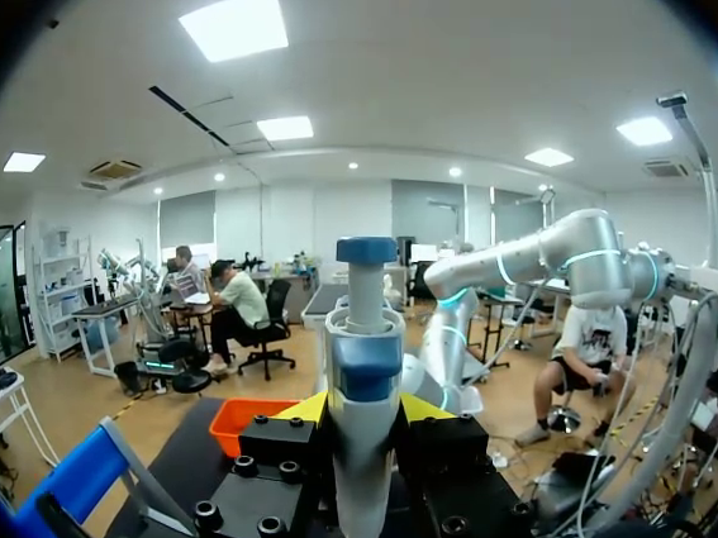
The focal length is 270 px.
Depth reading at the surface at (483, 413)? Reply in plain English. The surface at (483, 413) lies at roughly 1.65 metres from the camera.
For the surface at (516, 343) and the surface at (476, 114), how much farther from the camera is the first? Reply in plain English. Compared with the surface at (476, 114), the surface at (516, 343) is farther from the lens by 0.55 metres.
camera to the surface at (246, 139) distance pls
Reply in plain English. From the lens, the surface at (246, 139) is about 2.97 metres away.
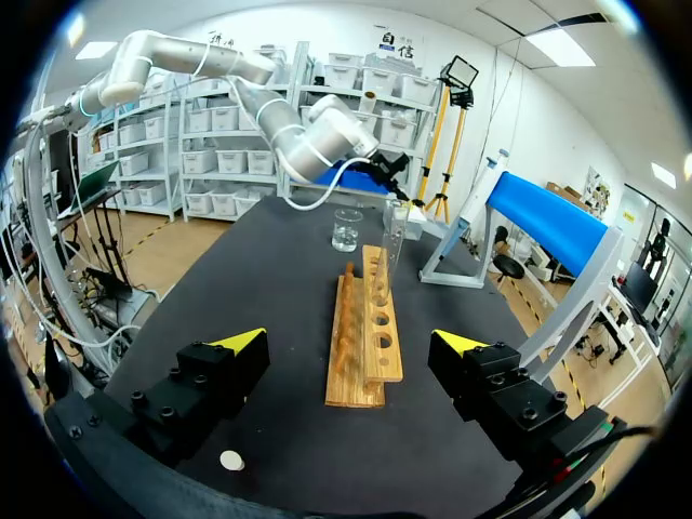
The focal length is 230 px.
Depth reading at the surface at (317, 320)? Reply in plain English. The surface at (317, 320) lies at roughly 0.34 metres from the camera.
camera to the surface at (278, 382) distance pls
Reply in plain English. From the lens, the surface at (278, 382) is about 0.24 metres away.
